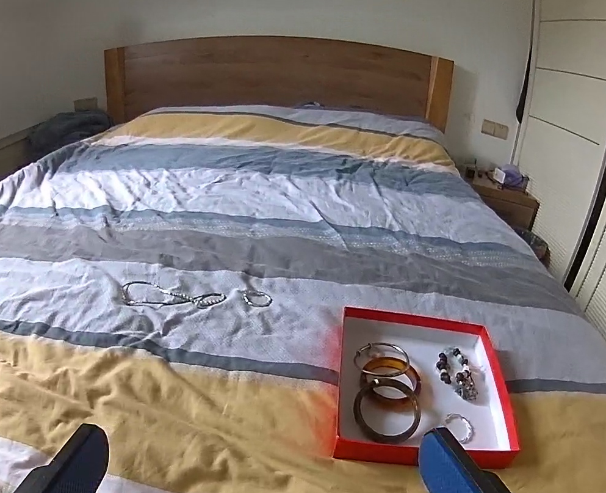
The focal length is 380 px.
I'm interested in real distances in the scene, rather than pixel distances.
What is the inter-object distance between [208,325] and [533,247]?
168.4cm

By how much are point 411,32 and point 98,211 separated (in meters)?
1.772

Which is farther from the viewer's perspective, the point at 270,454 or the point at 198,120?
the point at 198,120

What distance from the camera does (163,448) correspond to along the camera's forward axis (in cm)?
31.1

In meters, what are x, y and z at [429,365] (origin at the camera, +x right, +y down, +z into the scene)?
(0.169, 0.148, 0.456)

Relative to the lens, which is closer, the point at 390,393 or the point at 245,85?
the point at 390,393

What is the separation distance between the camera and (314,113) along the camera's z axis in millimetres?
1680

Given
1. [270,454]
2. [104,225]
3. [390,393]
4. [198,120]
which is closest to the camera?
[270,454]

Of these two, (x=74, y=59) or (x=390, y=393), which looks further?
(x=74, y=59)

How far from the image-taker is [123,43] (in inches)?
69.14

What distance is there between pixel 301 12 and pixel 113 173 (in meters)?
1.321

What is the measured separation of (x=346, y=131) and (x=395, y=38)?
0.715 metres

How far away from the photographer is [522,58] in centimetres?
172.2

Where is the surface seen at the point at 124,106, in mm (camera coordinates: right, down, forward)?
(-979, -849, 1892)

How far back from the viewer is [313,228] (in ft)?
2.586

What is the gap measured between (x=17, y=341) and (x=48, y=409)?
0.519 ft

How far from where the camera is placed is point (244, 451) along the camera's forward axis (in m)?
0.323

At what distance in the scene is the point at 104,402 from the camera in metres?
0.346

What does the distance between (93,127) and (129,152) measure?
774 mm

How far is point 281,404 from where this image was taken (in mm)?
383

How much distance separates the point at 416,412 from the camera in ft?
1.216

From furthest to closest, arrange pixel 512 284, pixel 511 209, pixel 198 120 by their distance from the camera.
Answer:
pixel 511 209 > pixel 198 120 > pixel 512 284

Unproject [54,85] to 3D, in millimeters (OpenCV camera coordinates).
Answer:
(-1469, -1092, 1821)
